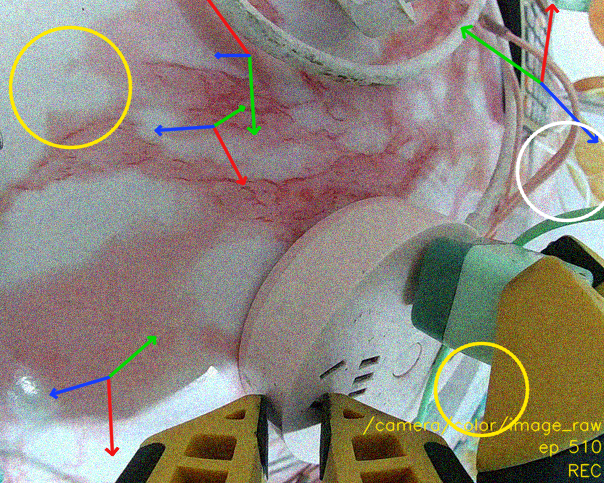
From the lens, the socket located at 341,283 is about 8 centimeters away.
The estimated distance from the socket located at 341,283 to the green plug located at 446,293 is 3 centimeters.
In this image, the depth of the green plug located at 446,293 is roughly 9 centimeters.
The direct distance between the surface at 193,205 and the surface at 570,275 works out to 8 centimeters.
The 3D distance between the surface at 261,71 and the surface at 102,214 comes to 5 centimeters.
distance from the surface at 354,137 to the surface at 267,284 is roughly 6 centimeters
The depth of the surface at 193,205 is 8 centimeters.
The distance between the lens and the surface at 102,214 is 7 centimeters.
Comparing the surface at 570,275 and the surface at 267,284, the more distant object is the surface at 267,284.
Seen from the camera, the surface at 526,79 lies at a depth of 18 centimeters.
